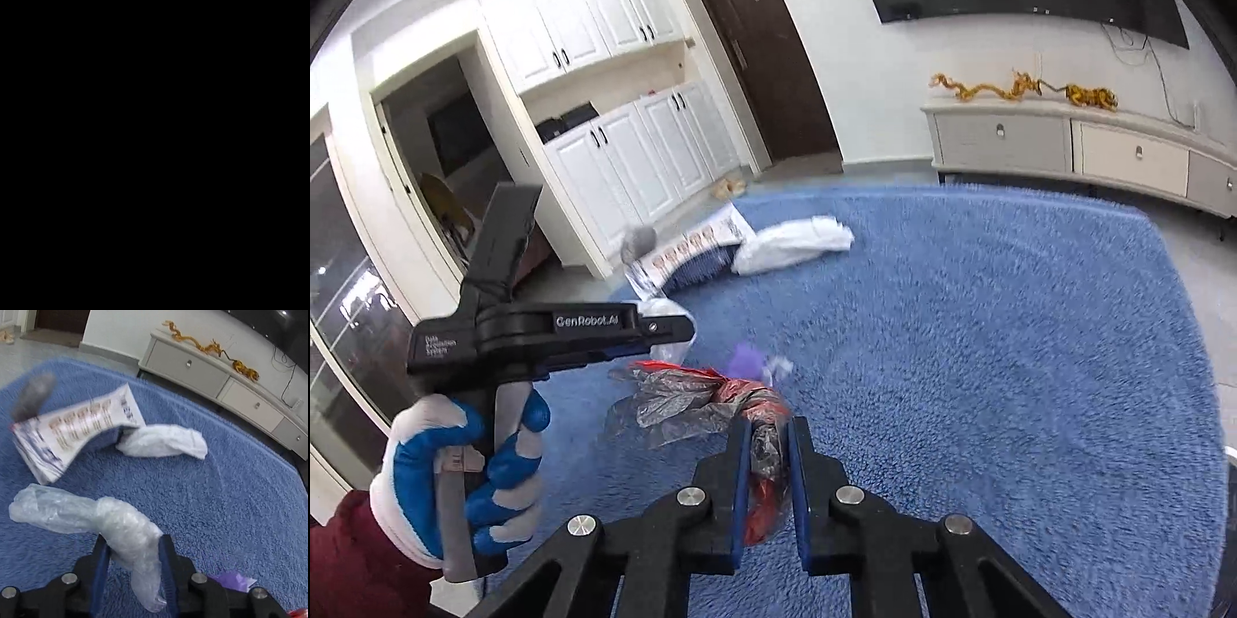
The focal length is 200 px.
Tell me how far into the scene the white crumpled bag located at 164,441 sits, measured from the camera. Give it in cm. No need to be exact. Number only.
22
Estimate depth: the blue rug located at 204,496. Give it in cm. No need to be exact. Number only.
23
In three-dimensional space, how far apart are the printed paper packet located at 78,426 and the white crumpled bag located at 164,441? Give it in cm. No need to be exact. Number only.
9
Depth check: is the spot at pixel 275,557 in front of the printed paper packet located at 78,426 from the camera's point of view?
no
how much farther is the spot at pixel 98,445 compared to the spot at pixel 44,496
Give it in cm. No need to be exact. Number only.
8
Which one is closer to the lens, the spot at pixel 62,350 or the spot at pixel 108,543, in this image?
spot at pixel 108,543
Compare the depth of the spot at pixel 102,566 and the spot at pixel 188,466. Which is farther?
spot at pixel 188,466
